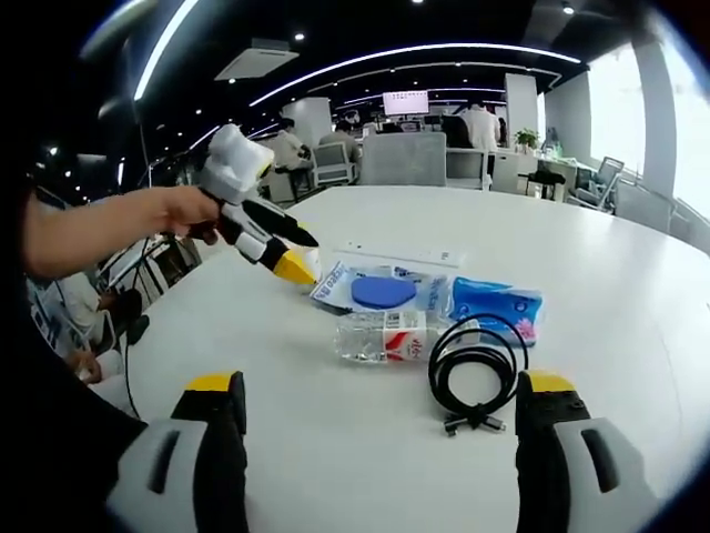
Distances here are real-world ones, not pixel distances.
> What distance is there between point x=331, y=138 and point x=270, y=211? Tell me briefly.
About 286.2 centimeters.
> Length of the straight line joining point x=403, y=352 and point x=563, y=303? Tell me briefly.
Best guess: 31.1 centimeters.
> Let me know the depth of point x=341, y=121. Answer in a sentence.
The depth is 293.0 centimeters.
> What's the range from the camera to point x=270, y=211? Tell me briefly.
Somewhere near 28.2 centimeters.
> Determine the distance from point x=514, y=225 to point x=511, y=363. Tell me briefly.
Straight line: 47.7 centimeters.
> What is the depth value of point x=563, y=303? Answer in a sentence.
I'd estimate 32.1 centimeters.
